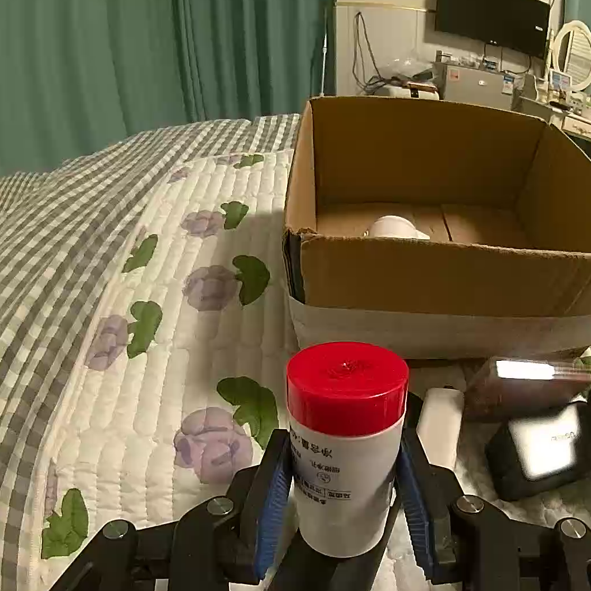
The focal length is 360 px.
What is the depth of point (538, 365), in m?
0.160
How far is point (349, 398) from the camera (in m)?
0.087
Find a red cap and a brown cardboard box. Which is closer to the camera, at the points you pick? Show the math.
Red cap: pixel (341, 387), depth ≈ 9.1 cm
Brown cardboard box: pixel (533, 257), depth ≈ 13.6 cm
Depths: 9.1 < 13.6
Closer: red cap
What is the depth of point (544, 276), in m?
0.145
